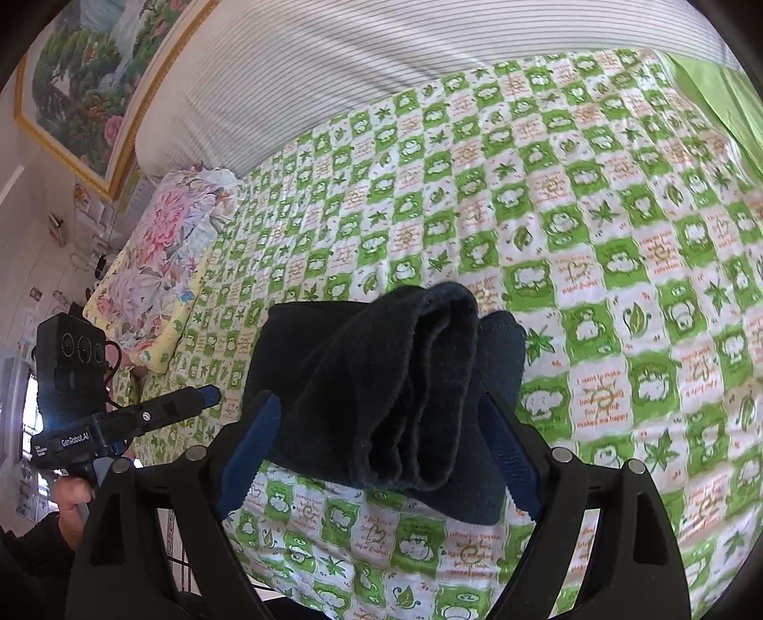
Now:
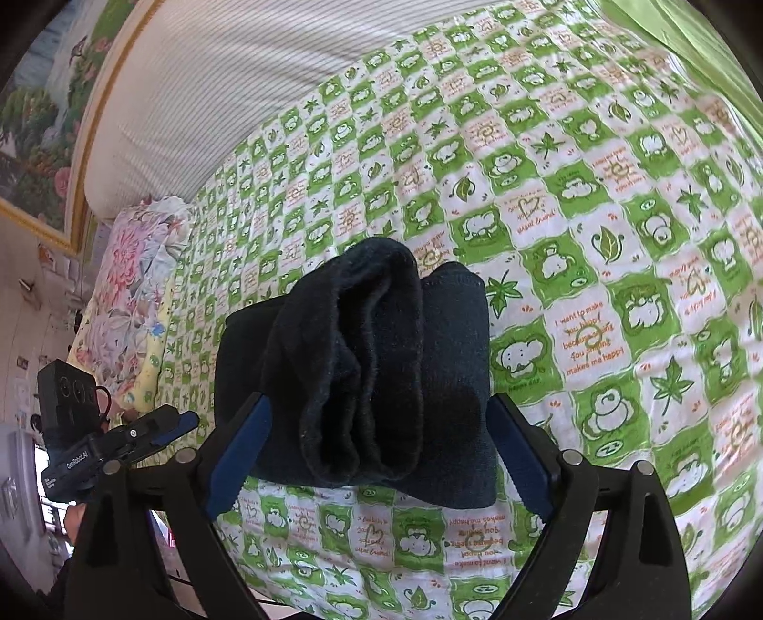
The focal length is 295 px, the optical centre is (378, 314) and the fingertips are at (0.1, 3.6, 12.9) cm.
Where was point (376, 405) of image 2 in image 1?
[423, 426]
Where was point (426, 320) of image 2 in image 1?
[476, 361]
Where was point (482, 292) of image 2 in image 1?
[523, 343]
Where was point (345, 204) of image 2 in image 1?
[403, 222]
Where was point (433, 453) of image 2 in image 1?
[459, 473]
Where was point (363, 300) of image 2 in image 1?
[426, 334]
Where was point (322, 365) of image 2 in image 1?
[389, 388]
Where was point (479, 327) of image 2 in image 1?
[516, 375]
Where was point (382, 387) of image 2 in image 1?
[429, 411]
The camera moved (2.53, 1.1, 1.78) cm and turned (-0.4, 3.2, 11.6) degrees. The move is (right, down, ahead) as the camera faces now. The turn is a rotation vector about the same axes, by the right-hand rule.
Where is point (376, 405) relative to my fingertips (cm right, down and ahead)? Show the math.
In image 1: (423, 426)
Lens distortion: too large to triangulate
Depth by eye: about 12.4 cm
Right of the camera = (x - centre x) * depth / focal length = (376 - 378) * 12.4 / 295 = -0.1 cm
Down from the camera = (y - centre y) * depth / focal length = (405 - 314) * 12.4 / 295 = 3.8 cm
From the fingertips = (right, down, depth) - fingertips = (-0.1, 3.8, 12.4) - (0.1, 3.6, 12.9) = (-0.2, 0.2, -0.5) cm
If I closed now, would that point be between the fingertips? yes
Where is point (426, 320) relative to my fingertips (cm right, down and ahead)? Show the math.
In image 1: (476, 361)
Lens distortion: too large to triangulate
Depth by eye: about 13.6 cm
Right of the camera = (x - centre x) * depth / focal length = (426 - 378) * 13.6 / 295 = 2.2 cm
Down from the camera = (y - centre y) * depth / focal length = (320 - 314) * 13.6 / 295 = 0.3 cm
From the fingertips = (right, down, depth) - fingertips = (2.2, 0.3, 13.6) - (0.1, 3.6, 12.9) = (2.1, -3.3, 0.7) cm
If I closed now, would that point be between the fingertips? no
